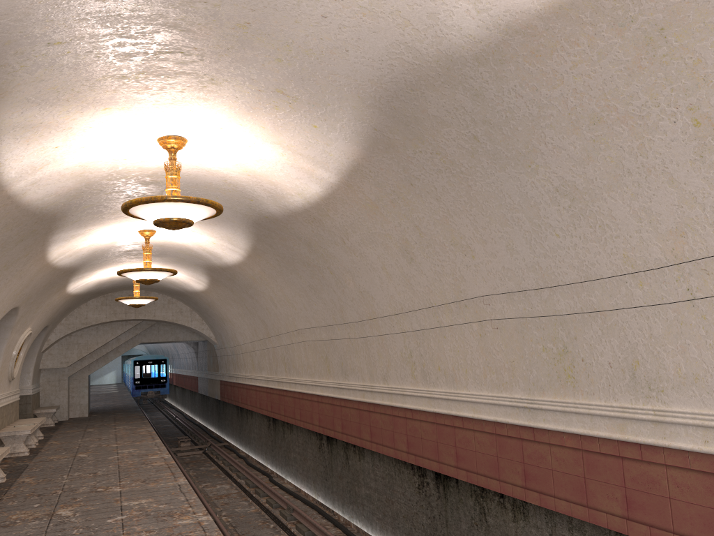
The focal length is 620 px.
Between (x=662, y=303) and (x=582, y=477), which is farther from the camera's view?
(x=582, y=477)

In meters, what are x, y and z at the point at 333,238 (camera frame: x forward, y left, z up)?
(7.96, 0.30, 0.38)

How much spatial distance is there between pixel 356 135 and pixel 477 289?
6.07ft

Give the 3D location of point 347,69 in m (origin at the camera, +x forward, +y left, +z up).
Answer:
(4.67, 0.07, 1.50)

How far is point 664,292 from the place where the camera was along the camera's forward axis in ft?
13.2

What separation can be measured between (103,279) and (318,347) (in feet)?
25.5

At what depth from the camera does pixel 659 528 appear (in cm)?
422

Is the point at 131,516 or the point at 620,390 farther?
the point at 131,516

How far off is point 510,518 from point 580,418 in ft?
5.39

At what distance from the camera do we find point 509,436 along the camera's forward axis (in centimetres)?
581

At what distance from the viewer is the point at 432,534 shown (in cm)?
741

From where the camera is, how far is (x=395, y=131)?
17.1ft

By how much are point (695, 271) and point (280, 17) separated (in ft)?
10.3

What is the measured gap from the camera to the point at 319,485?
11.4 m

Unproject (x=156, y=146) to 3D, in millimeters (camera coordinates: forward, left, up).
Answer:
(6623, 2147, 1296)

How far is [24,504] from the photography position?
7965mm

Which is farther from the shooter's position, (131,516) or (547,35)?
(131,516)

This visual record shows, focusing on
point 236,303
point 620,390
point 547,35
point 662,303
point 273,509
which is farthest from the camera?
point 236,303

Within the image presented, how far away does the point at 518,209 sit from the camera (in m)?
4.89

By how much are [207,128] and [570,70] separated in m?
3.74

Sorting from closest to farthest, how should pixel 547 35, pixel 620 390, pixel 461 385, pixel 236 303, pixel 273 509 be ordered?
pixel 547 35
pixel 620 390
pixel 461 385
pixel 273 509
pixel 236 303

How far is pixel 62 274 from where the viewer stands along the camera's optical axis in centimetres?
1226

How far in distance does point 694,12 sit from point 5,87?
4261 mm
